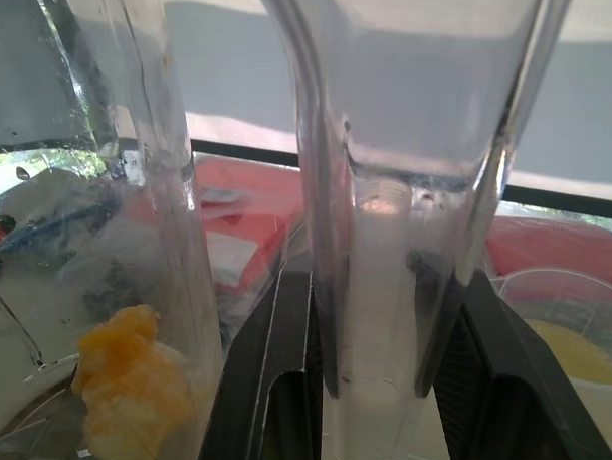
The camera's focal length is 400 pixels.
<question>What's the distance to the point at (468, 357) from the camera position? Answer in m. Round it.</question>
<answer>That's 0.06 metres.</answer>
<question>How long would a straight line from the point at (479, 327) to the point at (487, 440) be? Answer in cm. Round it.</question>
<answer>They're about 2 centimetres apart.</answer>
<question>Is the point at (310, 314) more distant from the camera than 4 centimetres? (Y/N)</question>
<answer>Y</answer>
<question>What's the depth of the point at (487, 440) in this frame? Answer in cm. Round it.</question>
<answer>Looks like 6 centimetres.</answer>
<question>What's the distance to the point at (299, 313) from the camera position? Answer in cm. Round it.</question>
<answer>The depth is 7 centimetres.</answer>
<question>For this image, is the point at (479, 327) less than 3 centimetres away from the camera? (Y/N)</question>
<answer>N</answer>
